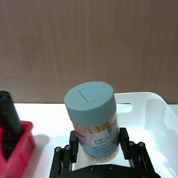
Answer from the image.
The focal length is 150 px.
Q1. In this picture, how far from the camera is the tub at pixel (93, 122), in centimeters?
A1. About 11.8 centimeters.

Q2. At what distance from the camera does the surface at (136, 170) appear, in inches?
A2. The camera is 4.0 inches from the surface at (136, 170).

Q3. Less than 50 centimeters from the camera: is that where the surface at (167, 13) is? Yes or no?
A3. yes

